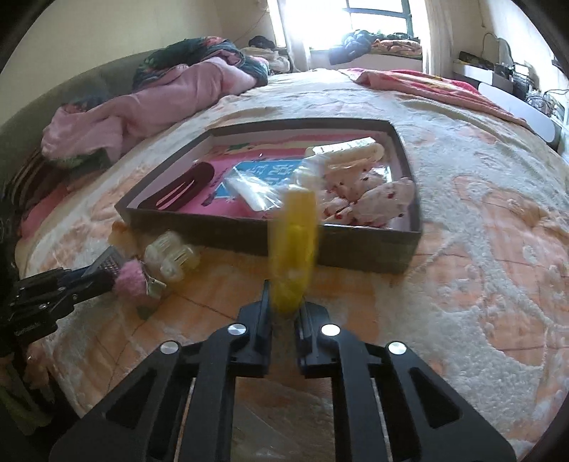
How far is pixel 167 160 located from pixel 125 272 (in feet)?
0.671

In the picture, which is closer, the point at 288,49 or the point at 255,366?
the point at 255,366

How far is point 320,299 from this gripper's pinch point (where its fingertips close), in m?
0.023

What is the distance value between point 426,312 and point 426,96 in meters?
0.719

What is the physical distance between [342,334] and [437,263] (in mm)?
105

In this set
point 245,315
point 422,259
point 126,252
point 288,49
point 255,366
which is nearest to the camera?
point 255,366

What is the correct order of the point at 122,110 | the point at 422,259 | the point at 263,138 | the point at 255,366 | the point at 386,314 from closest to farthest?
1. the point at 255,366
2. the point at 386,314
3. the point at 422,259
4. the point at 263,138
5. the point at 122,110

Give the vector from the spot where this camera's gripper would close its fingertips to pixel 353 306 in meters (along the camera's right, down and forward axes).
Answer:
(0.041, 0.006, -0.011)

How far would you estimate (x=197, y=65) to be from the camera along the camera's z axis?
2.119 ft

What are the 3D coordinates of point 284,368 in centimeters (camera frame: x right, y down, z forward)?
(0.1, 6.8, 9.5)

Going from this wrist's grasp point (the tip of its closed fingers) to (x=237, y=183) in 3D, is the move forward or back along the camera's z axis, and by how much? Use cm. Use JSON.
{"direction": "forward", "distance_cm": 7.2}

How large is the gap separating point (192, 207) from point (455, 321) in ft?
0.851

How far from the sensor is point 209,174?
254 mm

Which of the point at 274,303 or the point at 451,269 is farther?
the point at 451,269

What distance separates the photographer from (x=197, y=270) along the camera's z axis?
0.160m

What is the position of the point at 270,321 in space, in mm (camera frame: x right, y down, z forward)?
(-5, 38, 89)

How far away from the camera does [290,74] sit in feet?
4.282

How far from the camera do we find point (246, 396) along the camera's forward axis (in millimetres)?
86

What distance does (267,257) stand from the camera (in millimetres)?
159

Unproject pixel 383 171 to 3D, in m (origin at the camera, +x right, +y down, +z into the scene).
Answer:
(0.113, -0.068, 0.216)

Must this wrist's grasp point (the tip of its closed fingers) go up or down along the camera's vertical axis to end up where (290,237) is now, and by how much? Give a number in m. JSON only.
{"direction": "up", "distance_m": 0.035}

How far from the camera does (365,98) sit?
0.470 m

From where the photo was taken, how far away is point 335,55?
1.877 m

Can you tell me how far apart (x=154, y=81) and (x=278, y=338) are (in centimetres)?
92.8

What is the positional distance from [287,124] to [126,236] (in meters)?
0.268

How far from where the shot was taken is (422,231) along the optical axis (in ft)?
0.338

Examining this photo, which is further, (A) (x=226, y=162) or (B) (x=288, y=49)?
(B) (x=288, y=49)
